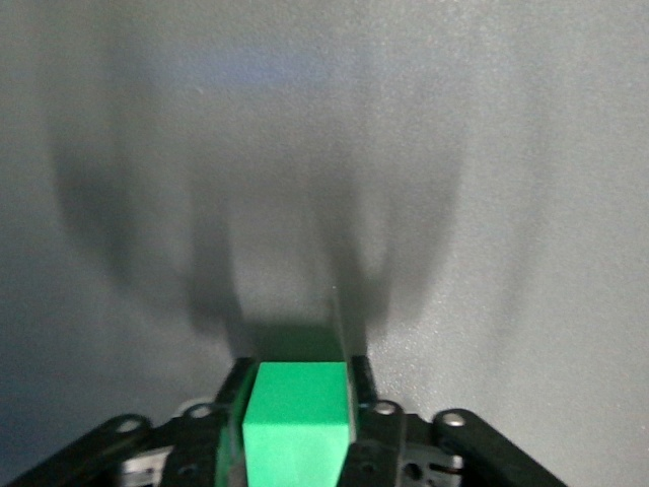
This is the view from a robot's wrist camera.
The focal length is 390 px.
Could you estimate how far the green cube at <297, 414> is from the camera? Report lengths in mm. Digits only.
130
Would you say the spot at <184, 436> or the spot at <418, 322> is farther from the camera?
spot at <418, 322>
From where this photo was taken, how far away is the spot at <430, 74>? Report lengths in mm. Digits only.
120
